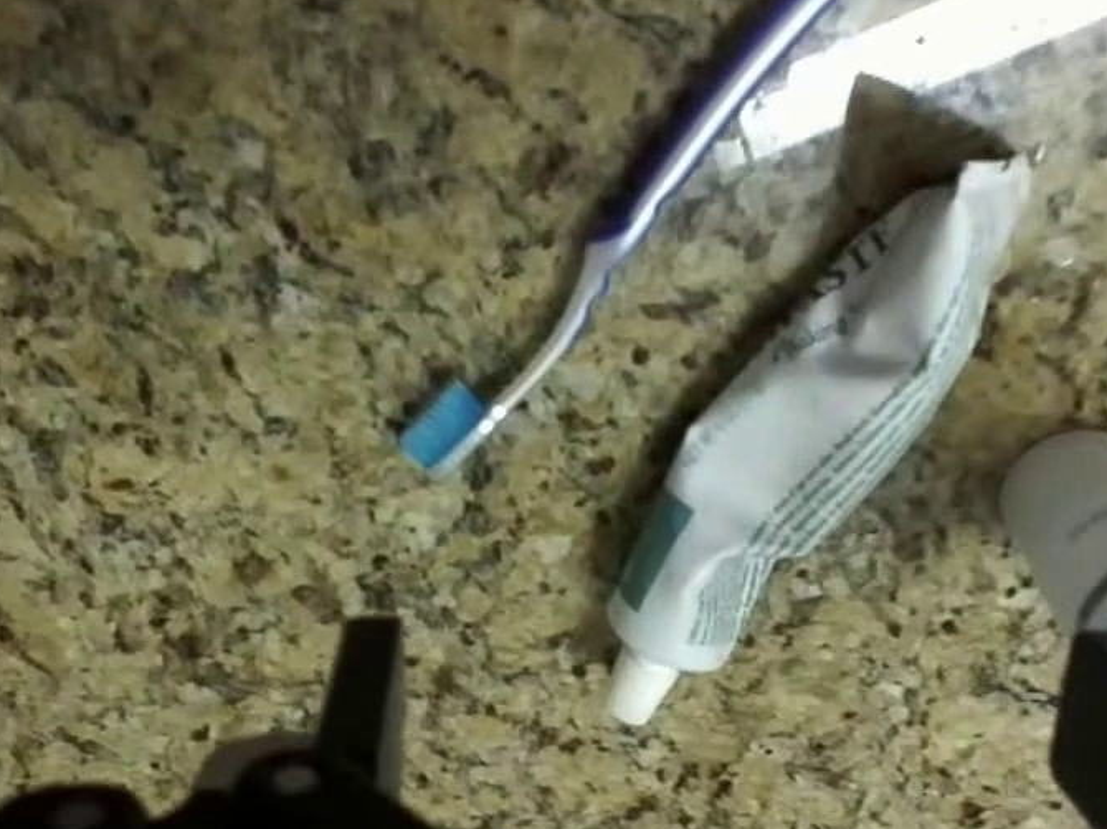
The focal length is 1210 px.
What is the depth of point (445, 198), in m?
0.284
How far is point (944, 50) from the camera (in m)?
0.264
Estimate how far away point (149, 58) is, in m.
0.268
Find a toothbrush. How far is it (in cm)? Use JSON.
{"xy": [679, 159], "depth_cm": 26.9}
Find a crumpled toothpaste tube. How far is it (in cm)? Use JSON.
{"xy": [825, 403], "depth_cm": 28.1}
